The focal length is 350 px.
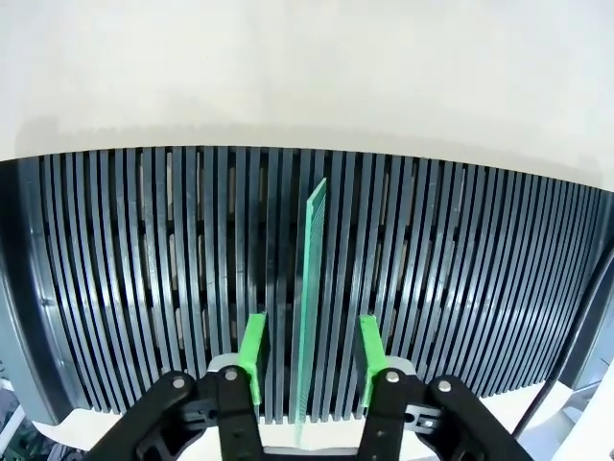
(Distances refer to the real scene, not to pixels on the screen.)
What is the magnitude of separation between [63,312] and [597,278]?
39.6cm

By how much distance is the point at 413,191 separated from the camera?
7.17 inches

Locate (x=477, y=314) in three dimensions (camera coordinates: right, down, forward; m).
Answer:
(0.116, 0.050, 0.211)

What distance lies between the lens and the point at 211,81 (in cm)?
16.9

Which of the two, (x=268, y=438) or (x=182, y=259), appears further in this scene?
(x=268, y=438)

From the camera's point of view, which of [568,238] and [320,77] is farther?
[568,238]

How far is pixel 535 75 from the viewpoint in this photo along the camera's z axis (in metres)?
0.187

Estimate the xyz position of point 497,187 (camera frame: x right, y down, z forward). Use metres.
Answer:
(0.115, -0.032, 0.184)

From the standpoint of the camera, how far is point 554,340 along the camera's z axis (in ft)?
0.762

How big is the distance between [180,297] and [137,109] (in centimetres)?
10.8

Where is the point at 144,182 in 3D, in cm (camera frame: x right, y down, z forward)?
(-8.2, -2.9, 15.9)

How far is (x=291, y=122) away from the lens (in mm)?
181

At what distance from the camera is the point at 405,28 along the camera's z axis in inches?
6.74

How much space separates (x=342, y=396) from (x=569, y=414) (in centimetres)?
56.3

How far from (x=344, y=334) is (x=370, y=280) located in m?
0.038

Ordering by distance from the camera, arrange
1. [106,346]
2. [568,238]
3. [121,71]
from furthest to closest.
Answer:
[568,238] > [106,346] > [121,71]

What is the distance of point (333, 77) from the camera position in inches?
6.94

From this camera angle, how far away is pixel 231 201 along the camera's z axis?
173 mm

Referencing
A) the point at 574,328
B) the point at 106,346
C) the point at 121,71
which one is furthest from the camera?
the point at 574,328

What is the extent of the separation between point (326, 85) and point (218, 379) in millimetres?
156

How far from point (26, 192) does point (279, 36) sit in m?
0.168

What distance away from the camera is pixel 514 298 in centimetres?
21.4

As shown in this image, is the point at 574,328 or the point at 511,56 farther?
the point at 574,328
